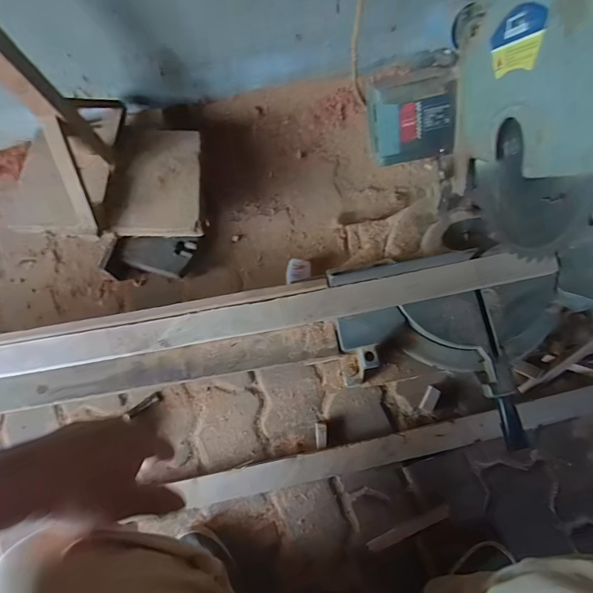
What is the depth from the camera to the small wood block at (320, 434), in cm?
64.7
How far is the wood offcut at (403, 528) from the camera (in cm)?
60.8
